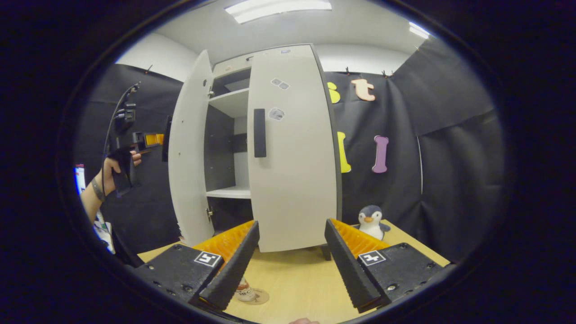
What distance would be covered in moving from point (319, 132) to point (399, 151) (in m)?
0.710

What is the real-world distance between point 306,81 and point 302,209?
0.398 metres

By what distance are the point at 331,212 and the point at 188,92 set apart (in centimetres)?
54.9

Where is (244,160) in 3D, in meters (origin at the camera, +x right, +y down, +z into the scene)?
(-0.195, -0.023, 0.606)

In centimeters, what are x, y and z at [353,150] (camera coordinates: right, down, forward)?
(37.4, -9.8, 76.5)

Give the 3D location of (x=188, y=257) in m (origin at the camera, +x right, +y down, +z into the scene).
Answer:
(-0.067, 0.070, 0.058)

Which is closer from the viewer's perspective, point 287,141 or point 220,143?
point 287,141

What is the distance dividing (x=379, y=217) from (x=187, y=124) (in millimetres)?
732

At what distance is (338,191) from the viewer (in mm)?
350

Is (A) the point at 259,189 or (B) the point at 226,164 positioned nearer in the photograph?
(A) the point at 259,189

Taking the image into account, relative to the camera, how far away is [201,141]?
0.395 m

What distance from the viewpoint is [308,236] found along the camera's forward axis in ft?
1.090

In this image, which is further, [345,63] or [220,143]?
[345,63]

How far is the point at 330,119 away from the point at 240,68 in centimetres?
39.2

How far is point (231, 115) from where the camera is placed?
0.564m

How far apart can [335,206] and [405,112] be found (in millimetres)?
915

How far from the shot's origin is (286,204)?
1.073 feet

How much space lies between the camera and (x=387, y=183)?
0.726 m

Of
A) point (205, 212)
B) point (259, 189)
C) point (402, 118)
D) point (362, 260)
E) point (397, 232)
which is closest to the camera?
point (362, 260)

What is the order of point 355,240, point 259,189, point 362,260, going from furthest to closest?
1. point 259,189
2. point 355,240
3. point 362,260

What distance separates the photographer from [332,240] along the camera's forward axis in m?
0.115

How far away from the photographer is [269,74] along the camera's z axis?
1.091 ft

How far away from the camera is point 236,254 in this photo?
0.277ft
